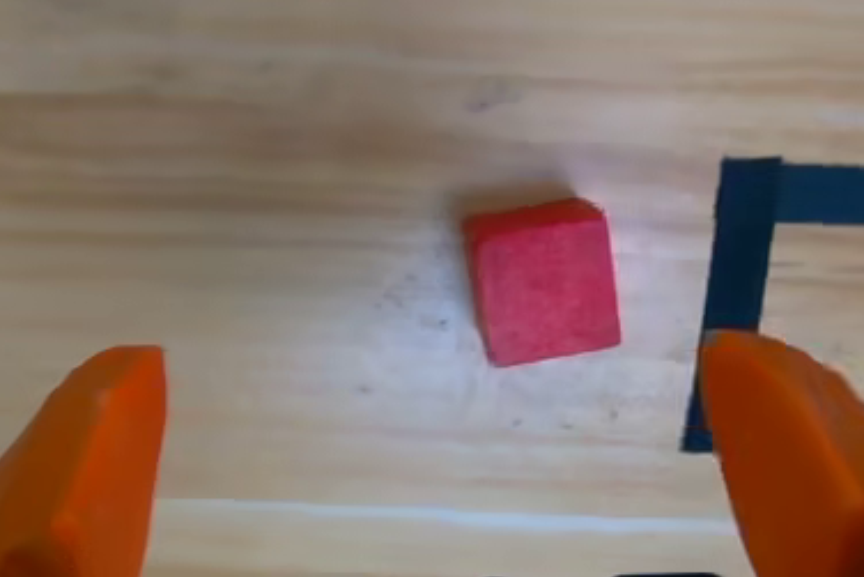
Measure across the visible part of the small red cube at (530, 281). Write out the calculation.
Actual span ~ 4.2 cm
Edge pixels: (472, 292), (615, 267)
Span in the image = sqrt((615 - 472)**2 + (292 - 267)**2) = 145 px
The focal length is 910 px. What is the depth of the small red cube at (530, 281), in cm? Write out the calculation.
Depth = focal length * actual span / span in the image = 910 * 4.2 / 145 = 26.4 cm
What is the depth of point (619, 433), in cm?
31.9
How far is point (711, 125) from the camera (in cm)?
29.0
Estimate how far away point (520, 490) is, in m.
0.325
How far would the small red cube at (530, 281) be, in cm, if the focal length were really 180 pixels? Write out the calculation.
Depth = focal length * actual span / span in the image = 180 * 4.2 / 145 = 5.2 cm
